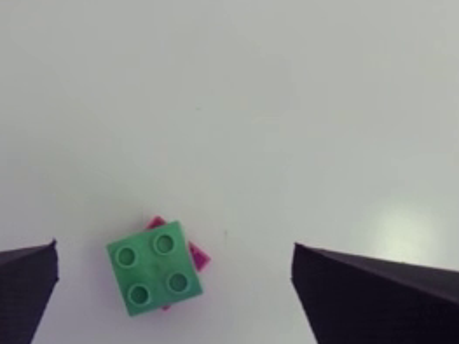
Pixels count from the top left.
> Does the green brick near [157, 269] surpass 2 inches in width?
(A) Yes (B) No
B
